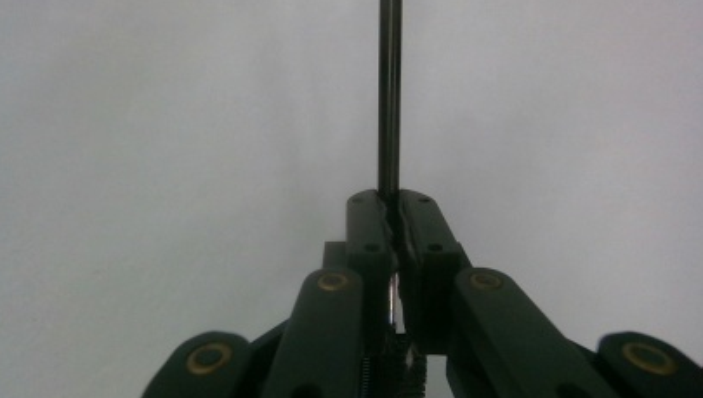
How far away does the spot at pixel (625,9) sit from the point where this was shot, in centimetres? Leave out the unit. 16.1
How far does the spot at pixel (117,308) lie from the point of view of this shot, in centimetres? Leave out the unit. 11.6
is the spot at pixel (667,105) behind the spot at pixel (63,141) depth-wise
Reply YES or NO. YES
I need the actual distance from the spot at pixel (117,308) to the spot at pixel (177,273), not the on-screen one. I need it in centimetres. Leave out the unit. 2.0
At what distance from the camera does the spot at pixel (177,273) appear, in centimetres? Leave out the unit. 12.0
